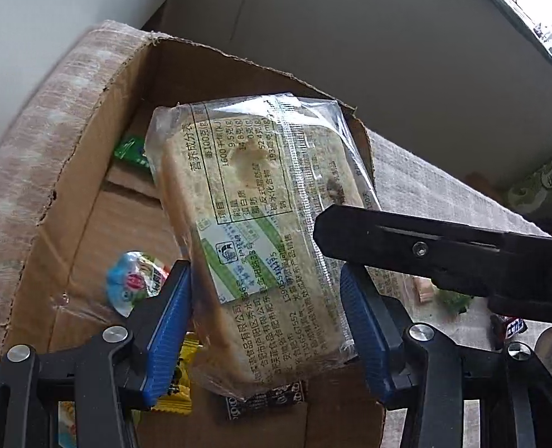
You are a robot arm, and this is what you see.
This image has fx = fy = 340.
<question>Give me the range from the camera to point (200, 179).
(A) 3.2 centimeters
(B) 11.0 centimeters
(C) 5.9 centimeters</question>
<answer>(B) 11.0 centimeters</answer>
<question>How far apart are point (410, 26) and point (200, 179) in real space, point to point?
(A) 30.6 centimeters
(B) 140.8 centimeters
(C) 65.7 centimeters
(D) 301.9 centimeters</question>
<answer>(C) 65.7 centimeters</answer>
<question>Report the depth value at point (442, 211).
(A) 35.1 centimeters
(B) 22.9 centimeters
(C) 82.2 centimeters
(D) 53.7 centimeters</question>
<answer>(A) 35.1 centimeters</answer>
